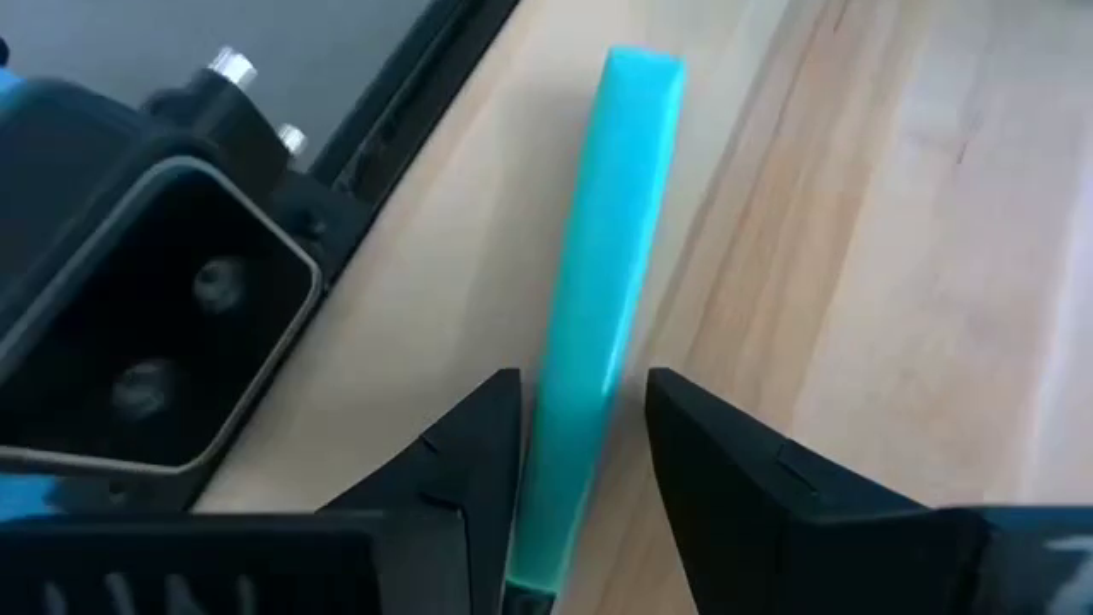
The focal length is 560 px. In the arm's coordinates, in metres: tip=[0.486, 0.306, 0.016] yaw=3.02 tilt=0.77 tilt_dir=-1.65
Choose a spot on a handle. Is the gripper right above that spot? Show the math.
Handle: pixel (598, 291)
Spot straight below the gripper: (597, 399)
Gap right in the picture ≈ 0.000 m
Gap up in the picture ≈ 0.017 m
Picture right, in the arm's axes = (cos(yaw), sin(yaw)) = (cos(3.02), sin(3.02)) = (-0.993, 0.121)
Picture up, in the arm's axes = (-sin(yaw), cos(yaw)) = (-0.121, -0.993)
Move = gap right × picture right + gap up × picture up = 0.000 × (-0.993, 0.121) + 0.017 × (-0.121, -0.993) = (-0.002, -0.017) m
Target = tip + move = (0.486, 0.306) + (-0.002, -0.017) = (0.484, 0.289) m
Distance to move = √((-0.002)² + (-0.017)²) = 0.017 m
Lined up (within 0.02 m)? 0.017 < 0.02, so yes
